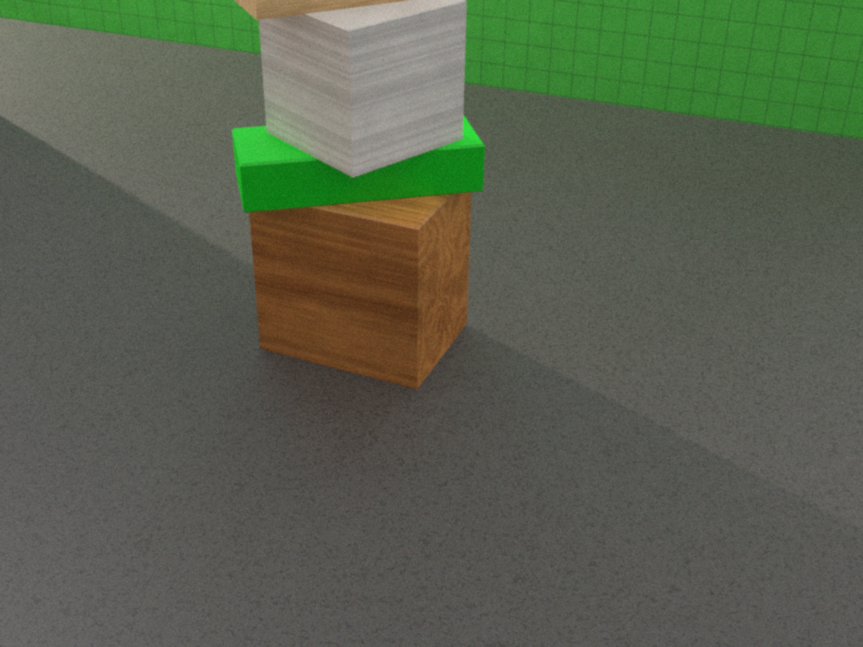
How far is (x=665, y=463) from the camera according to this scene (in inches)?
18.86

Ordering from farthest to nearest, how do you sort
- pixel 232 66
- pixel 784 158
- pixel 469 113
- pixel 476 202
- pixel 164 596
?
pixel 232 66, pixel 469 113, pixel 784 158, pixel 476 202, pixel 164 596

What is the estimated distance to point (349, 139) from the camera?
45.5cm

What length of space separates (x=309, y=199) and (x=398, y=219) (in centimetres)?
4.0

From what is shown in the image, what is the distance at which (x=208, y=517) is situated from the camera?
44.7 centimetres

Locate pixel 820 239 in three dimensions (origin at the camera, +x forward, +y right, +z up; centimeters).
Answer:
(65.3, 22.5, 4.8)

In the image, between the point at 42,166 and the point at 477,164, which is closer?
the point at 477,164

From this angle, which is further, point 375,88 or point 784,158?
point 784,158

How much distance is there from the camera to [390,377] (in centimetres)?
52.4

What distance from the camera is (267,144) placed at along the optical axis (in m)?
0.491

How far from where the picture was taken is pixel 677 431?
0.498 meters

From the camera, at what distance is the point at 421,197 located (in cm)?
50.1

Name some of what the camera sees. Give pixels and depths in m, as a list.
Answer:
- block [364,283]: 0.502 m

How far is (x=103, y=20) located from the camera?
1255 mm

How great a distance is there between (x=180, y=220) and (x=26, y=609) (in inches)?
12.02

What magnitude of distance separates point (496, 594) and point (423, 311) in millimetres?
142

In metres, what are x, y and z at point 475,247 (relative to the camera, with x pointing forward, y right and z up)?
(0.639, 0.025, 0.043)
